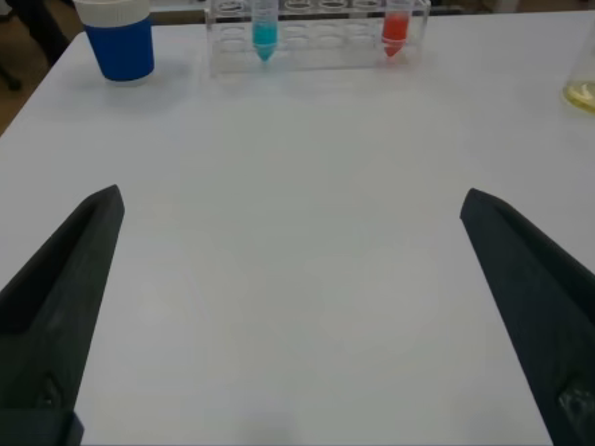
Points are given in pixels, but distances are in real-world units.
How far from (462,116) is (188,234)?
0.30m

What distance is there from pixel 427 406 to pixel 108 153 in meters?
0.32

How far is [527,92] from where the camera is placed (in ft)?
1.60

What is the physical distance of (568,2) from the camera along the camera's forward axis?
2887mm

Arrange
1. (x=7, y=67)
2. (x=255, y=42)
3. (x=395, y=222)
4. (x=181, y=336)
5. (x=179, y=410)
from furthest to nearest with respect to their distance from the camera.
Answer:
(x=7, y=67)
(x=255, y=42)
(x=395, y=222)
(x=181, y=336)
(x=179, y=410)

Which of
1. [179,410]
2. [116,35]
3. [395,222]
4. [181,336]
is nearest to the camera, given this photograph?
[179,410]

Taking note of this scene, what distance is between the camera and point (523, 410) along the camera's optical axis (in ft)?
0.78

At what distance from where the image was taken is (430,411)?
0.766 ft

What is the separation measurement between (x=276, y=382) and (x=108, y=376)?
0.09 metres

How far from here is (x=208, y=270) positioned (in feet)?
0.96

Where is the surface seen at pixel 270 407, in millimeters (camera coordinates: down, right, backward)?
(98, -14, -229)

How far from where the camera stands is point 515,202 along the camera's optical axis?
35.6 centimetres

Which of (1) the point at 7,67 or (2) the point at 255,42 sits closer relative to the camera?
(2) the point at 255,42

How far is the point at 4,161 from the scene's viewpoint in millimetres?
368

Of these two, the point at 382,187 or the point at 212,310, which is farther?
the point at 382,187

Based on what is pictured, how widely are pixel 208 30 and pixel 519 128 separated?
339mm

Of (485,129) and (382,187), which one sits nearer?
(382,187)

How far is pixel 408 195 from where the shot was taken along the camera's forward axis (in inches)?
14.02

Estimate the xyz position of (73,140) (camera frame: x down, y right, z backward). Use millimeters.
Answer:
(-79, -213, -394)

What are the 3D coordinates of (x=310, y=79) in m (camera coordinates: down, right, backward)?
(-0.163, 0.015, -0.494)

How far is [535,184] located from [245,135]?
25.3 cm

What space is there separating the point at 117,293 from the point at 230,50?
0.35 meters

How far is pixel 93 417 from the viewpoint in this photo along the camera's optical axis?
0.22 m
